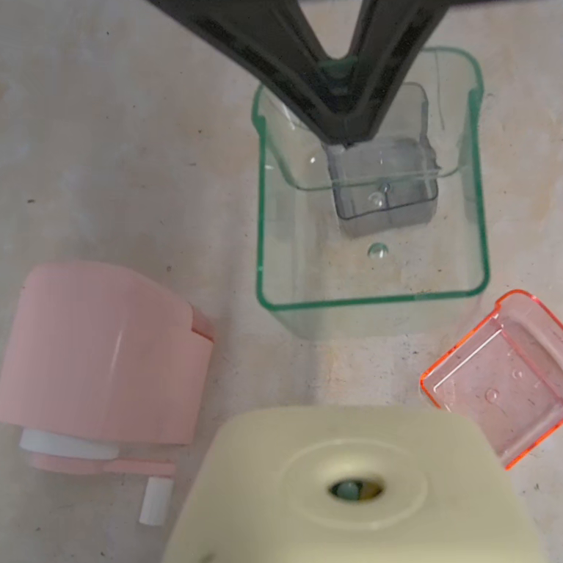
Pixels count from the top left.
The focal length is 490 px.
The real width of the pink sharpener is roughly 7.9 cm.
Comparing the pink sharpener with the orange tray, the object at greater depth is the orange tray.
